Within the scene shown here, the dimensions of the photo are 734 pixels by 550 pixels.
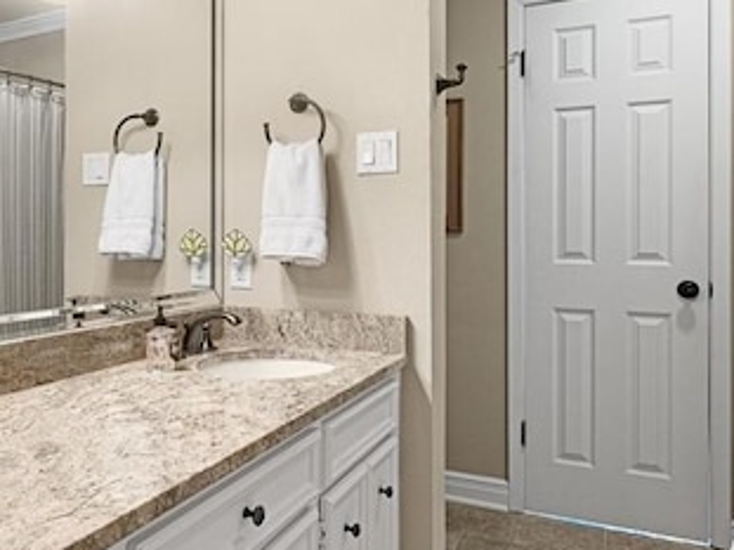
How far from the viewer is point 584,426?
3.08 m

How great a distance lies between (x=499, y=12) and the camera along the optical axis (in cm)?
309

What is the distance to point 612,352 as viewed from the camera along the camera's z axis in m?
3.04

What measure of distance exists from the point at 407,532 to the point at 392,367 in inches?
21.5

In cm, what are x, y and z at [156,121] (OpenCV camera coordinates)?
(-65, -47, 201)

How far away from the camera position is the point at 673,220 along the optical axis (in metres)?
2.94

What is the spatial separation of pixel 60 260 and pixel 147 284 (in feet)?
1.16

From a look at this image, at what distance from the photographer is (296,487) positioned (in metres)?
1.34

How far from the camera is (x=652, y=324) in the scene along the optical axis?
2986mm

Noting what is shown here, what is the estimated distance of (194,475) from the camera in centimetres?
95

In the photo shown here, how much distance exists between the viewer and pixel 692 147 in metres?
2.90

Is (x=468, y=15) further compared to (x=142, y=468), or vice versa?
(x=468, y=15)

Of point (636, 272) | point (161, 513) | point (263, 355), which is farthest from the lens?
point (636, 272)

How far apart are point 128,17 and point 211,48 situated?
0.35m

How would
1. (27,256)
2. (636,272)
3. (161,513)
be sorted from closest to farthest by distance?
(161,513)
(27,256)
(636,272)

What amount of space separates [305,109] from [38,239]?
3.05 ft

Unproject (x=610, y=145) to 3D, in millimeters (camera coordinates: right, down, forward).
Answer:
(928, -522, 2987)

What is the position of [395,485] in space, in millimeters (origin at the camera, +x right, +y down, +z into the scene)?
(60, 583, 1972)

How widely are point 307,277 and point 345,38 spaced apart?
2.40ft

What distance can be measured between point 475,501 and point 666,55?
1986 millimetres

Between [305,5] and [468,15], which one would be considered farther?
[468,15]

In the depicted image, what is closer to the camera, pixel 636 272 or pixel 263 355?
pixel 263 355

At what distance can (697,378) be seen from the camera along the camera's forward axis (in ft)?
9.69
